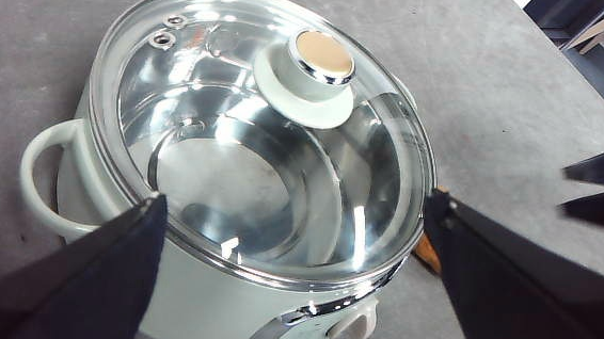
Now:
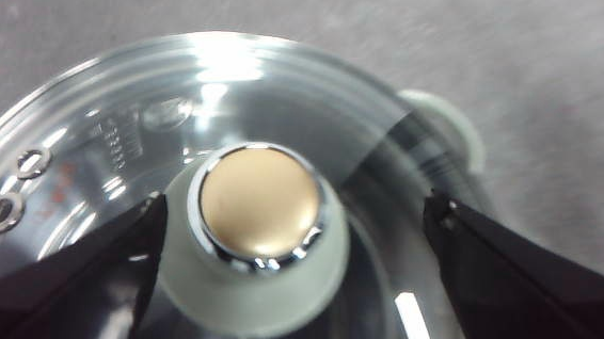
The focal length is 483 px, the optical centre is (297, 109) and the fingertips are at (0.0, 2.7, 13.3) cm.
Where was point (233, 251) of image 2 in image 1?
[311, 66]
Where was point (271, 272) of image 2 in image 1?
[326, 84]
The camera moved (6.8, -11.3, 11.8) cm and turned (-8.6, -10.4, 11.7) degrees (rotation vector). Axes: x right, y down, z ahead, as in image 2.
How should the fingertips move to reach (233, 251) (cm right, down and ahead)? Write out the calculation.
Match in image 1: (311, 66)
Lens distortion: small
Corrected for the turn = (311, 66) rotated by (8.6, 10.4, -11.7) degrees = (384, -21)
Shift in y = -21 − 251 = -272 px
Pixels from centre = -21 − 109 = -130 px
Depth = (focal length × move down − pixels from centre × move ahead) / shift = (483 × (-11.3) − (-130) × 11.8) / (-272) = (-5457.9 − (-1534)) / (-272) = -3923.9 / (-272) = 14.4 cm
Right of the camera = (x − centre x) × depth / focal length = (233 − 297) × 14.4 / 483 = -1.9 cm
Down from the camera = (y − centre y) × depth / focal length = (251 − 109) × 14.4 / 483 = 4.2 cm
From the fingertips = (right, down, depth) − fingertips = (-1.9, 4.2, 14.4) − (0.0, 2.7, 13.3) = (-1.9, 1.5, 1.1) cm
Would the fingertips close on that exact spot? no
